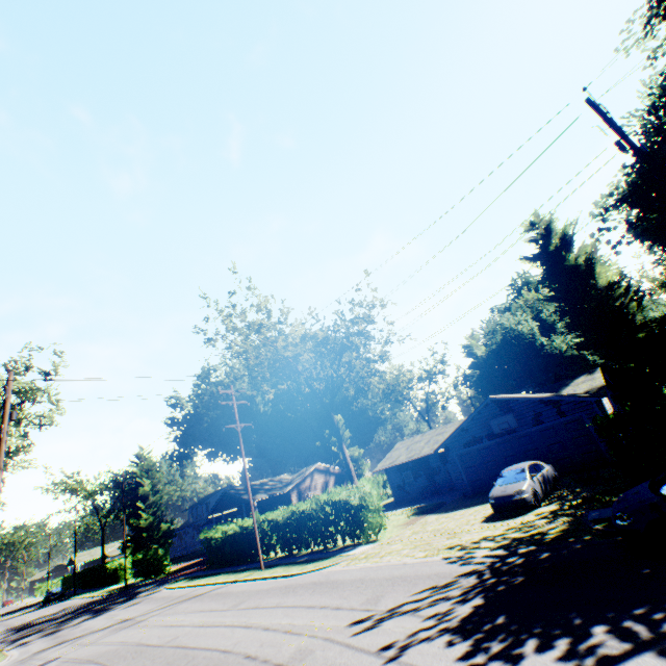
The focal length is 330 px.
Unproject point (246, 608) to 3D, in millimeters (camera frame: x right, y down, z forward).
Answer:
(-3488, 11049, 13367)

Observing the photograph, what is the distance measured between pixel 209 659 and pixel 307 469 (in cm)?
3554

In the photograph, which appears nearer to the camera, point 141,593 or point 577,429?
point 577,429

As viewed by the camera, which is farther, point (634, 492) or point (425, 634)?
point (634, 492)

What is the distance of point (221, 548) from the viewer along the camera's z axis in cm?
2798

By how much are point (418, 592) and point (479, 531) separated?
5.61 m

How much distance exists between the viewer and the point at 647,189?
25.2 meters

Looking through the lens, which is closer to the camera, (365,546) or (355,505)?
(365,546)

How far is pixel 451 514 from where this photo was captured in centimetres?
1906

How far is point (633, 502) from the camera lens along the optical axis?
780 centimetres

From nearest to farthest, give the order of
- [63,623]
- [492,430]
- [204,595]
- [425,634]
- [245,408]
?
[425,634] → [204,595] → [492,430] → [63,623] → [245,408]

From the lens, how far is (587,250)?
36.4 metres

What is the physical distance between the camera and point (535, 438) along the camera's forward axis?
2159 centimetres

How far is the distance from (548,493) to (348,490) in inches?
409

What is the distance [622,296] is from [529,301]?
1321 inches

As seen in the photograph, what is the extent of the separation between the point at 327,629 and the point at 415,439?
2972 centimetres

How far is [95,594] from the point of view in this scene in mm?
39156

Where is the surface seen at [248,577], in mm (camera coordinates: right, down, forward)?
(-4931, 14187, 19359)

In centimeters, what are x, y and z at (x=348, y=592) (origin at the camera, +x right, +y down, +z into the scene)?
(51, 878, 1126)

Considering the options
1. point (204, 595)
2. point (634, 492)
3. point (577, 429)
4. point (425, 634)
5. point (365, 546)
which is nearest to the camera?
point (425, 634)

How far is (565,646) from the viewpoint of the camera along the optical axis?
17.4 feet

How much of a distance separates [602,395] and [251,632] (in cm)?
2224

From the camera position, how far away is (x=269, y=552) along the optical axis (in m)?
23.3
